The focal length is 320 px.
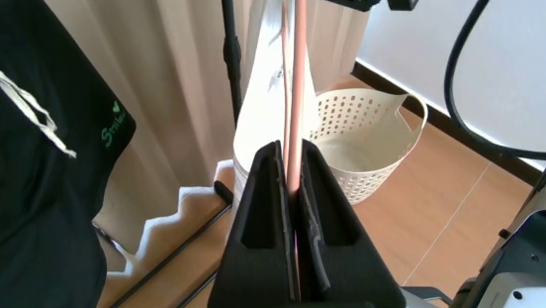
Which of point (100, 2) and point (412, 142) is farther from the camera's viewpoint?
point (412, 142)

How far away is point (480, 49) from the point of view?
1.311 metres

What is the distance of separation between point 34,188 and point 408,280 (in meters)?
1.252

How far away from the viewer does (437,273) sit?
126.2 centimetres

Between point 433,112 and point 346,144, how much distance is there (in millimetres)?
497

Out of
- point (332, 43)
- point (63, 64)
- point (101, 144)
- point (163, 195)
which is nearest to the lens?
point (63, 64)

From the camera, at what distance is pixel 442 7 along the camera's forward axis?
129.3 cm

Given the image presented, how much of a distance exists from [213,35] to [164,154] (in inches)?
17.47

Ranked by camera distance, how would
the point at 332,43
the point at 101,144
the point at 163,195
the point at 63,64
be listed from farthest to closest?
1. the point at 332,43
2. the point at 163,195
3. the point at 101,144
4. the point at 63,64

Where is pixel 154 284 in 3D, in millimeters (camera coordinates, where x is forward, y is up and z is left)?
(1157, -484, 439)

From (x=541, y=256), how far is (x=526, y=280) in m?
0.044

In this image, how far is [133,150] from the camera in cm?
86.1

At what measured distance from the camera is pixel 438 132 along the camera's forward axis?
5.438ft

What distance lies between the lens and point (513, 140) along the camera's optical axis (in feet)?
4.766

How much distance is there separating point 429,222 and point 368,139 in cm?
43.8

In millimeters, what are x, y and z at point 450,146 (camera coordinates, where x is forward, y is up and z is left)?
(1611, 38, -872)

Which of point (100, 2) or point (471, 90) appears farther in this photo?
point (471, 90)

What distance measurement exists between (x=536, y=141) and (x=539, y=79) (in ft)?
0.953

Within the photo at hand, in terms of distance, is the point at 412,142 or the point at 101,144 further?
the point at 412,142

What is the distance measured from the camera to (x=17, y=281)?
0.409 metres

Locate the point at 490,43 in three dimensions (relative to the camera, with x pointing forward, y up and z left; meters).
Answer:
(1.274, 0.426, -0.834)

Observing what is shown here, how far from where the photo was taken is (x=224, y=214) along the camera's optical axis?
1.325m

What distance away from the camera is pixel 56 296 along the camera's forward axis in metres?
0.469
